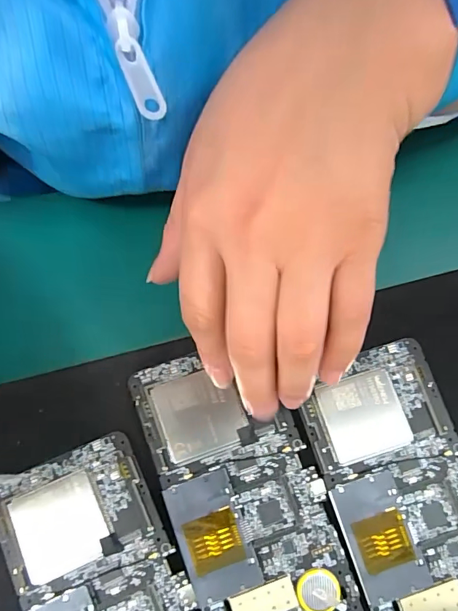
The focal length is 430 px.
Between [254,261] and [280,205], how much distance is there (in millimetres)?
20

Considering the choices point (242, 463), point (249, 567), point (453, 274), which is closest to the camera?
point (249, 567)

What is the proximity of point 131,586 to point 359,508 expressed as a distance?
0.376ft

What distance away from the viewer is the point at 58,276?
26.4 centimetres

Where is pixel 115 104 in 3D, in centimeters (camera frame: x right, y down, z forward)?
(-4.2, -7.3, 19.0)

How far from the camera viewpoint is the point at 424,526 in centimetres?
18.9

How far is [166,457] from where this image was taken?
0.682 ft

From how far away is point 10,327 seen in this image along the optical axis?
0.864 ft

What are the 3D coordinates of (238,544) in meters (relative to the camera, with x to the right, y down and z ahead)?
(0.004, 0.113, 0.186)

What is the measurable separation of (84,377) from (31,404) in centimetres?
3.0

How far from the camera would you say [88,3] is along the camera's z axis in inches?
6.38

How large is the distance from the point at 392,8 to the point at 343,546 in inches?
8.16

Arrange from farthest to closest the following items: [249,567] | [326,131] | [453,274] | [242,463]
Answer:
[453,274], [242,463], [249,567], [326,131]

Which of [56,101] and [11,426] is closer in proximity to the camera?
[56,101]

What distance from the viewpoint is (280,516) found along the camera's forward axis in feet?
0.636

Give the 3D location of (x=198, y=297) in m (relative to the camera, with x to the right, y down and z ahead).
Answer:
(-0.012, -0.001, 0.181)

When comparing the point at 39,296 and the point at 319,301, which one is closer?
the point at 319,301

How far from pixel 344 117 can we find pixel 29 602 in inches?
9.38

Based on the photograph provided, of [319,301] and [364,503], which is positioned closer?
[319,301]

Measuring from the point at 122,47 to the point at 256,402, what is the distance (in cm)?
13.8

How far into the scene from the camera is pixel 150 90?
18.3 centimetres

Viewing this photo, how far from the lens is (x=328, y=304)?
0.536 ft

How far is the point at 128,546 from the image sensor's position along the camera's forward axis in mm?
191
